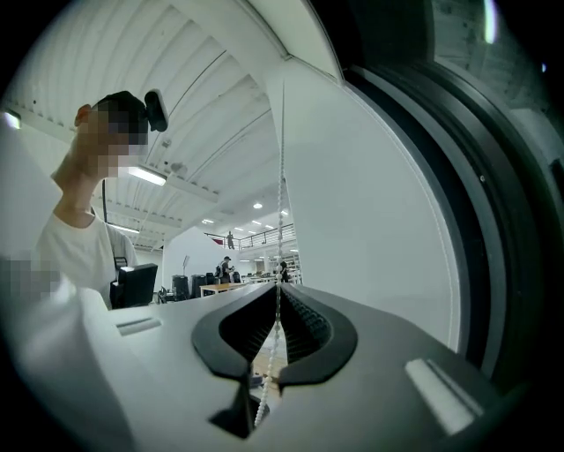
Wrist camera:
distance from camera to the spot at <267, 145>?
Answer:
Along the camera's viewing axis, the spot at <267, 145> is 60.0 in out.
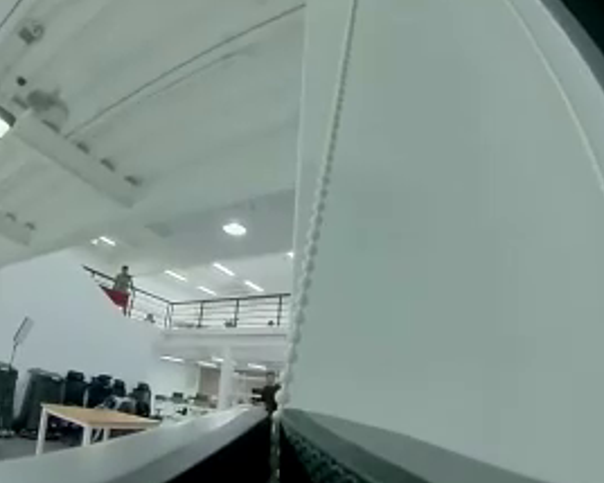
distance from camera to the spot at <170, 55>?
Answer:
Along the camera's viewing axis, the spot at <170, 55> is 53.1 in out.
